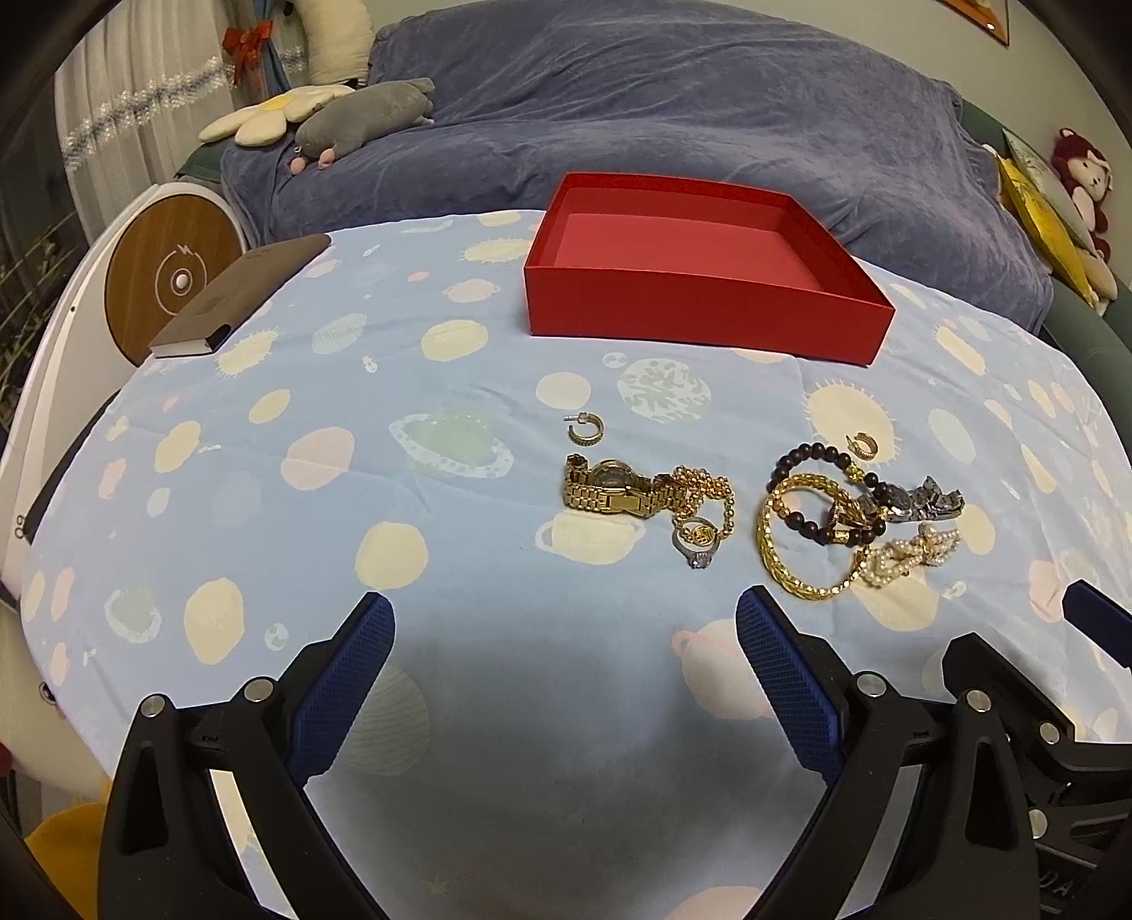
Pretend the robot grabs the brown notebook and brings it to the gold watch. Does the gripper carry it left or right in the frame?

right

The brown notebook is the target. Which way does the red box at (x=630, y=257) have to move in the image to reach it, right or left?

left

For the gold watch to reach the red box at (x=630, y=257), which vertical direction in the image does it need to move?

up

